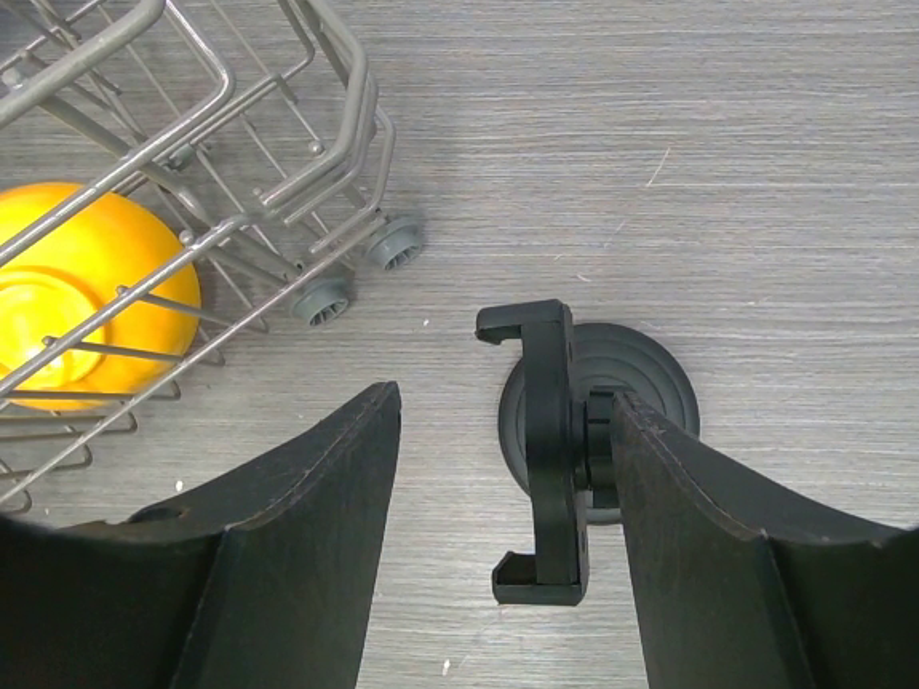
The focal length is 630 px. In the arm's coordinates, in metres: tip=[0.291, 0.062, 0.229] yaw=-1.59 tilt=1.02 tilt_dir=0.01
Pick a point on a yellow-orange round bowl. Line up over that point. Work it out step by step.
Yellow-orange round bowl: at (115, 242)
Spot straight below the gripper: (529, 415)
Error right in the image ~ -0.181 m
Error up in the image ~ 0.075 m
Image right, in the arm's axes = (cos(yaw), sin(yaw)) = (cos(-1.59), sin(-1.59)) = (-0.019, -1.000)
Image up, in the arm's axes = (-sin(yaw), cos(yaw)) = (1.000, -0.019)
Move = error right * image right + error up * image up = -0.181 * (-0.019, -1.000) + 0.075 * (1.000, -0.019) = (0.078, 0.180) m
Target = tip + move = (0.291, 0.062) + (0.078, 0.180) = (0.369, 0.242) m
Length of the move = sqrt(0.078**2 + 0.180**2) = 0.196 m
Already lined up (within 0.02 m)? 0.196 >= 0.02, so no
